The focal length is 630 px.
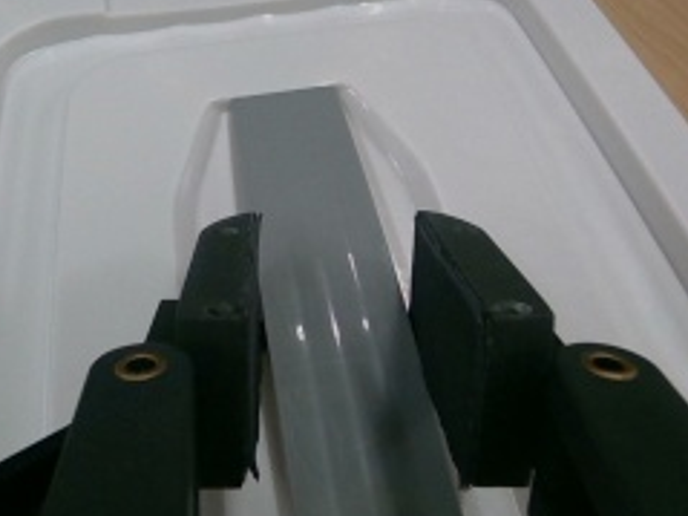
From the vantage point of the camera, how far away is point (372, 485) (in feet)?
0.258

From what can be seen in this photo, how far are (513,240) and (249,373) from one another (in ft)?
0.202

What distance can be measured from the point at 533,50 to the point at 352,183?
7.5 centimetres

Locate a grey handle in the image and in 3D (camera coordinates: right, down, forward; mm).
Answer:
[326,286], at (-3, 4, 94)

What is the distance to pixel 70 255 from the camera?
104 mm

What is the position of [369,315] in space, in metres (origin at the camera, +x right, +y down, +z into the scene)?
(0.003, 0.008, 0.091)

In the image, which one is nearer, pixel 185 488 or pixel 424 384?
pixel 185 488

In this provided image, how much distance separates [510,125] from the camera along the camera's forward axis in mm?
132

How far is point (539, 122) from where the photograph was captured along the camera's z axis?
13.4 centimetres

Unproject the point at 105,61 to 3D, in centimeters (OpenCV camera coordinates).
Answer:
(-5.7, -4.6, 14.2)

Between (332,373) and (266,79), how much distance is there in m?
0.075

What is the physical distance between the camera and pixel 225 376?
0.070 metres

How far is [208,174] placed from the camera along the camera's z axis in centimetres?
11.7

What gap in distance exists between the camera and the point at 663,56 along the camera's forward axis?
34.7cm

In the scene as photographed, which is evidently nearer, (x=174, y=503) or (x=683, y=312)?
(x=174, y=503)

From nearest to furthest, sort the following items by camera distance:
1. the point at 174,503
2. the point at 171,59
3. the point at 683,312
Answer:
the point at 174,503, the point at 683,312, the point at 171,59

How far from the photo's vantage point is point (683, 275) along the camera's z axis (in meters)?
0.111

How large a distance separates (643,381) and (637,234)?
0.054m
